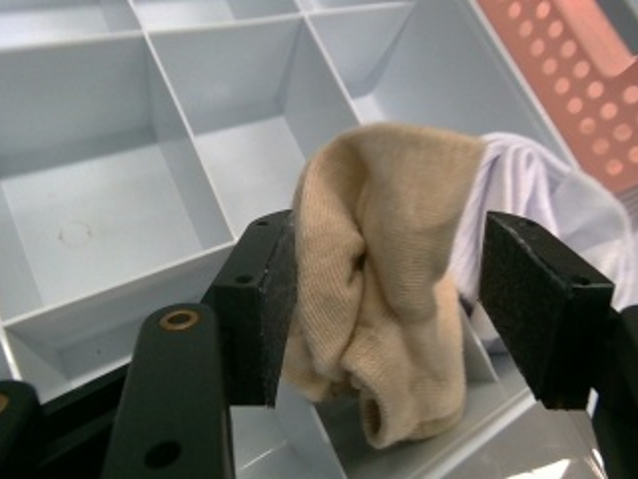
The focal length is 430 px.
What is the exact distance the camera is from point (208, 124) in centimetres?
20.5

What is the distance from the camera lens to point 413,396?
4.41 inches

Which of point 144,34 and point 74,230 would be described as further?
point 74,230

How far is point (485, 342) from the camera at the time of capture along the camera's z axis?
14.5cm

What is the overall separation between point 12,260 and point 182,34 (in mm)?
94

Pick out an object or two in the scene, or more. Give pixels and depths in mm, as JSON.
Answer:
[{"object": "crumpled beige sock", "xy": [383, 290], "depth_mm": 95}, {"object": "white divided box", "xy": [106, 200], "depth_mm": 181}]

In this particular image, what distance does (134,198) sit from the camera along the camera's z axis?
184mm

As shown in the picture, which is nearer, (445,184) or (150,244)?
(445,184)

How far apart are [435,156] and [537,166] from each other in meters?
0.078

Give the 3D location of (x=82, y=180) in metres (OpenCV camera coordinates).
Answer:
(-0.095, -0.024, 0.180)

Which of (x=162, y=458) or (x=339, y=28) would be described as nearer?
(x=162, y=458)

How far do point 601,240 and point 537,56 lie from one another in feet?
0.590

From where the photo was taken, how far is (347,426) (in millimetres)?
170

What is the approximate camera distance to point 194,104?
19.5 centimetres

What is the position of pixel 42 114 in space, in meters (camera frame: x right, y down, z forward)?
(-0.100, -0.045, 0.163)

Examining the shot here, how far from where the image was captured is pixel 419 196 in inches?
3.68

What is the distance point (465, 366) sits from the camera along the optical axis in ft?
0.484
